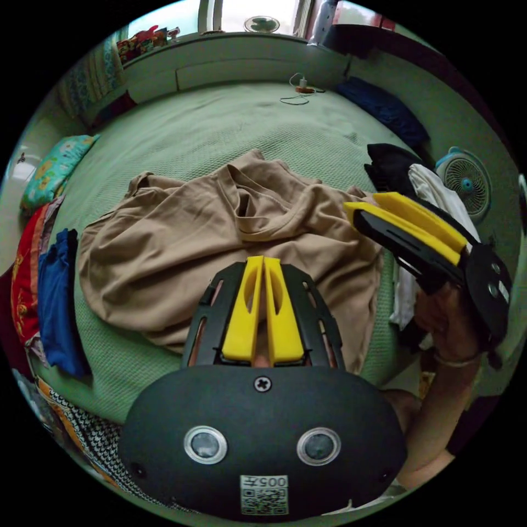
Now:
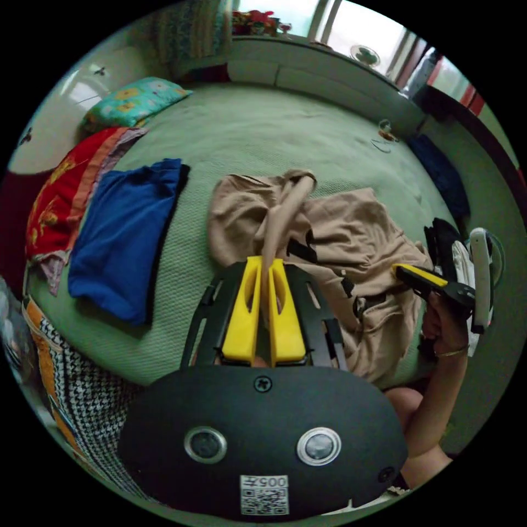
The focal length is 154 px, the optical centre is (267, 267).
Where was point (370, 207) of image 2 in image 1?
[250, 172]
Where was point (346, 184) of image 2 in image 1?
[221, 159]
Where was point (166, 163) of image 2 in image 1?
[59, 237]
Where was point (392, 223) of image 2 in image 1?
[299, 179]
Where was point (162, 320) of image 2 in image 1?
[94, 369]
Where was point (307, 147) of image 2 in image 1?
[179, 142]
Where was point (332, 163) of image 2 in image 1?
[207, 144]
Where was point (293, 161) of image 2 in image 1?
[157, 168]
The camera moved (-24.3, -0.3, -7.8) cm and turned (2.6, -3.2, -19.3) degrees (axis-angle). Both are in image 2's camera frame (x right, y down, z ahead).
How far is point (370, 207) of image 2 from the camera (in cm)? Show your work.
Same point in image 1: (250, 172)
Lens distortion: too large to triangulate
Estimated depth ~ 34.9 cm
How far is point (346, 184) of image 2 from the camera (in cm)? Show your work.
Same point in image 1: (221, 159)
Lens distortion: too large to triangulate
Estimated depth ~ 38.7 cm
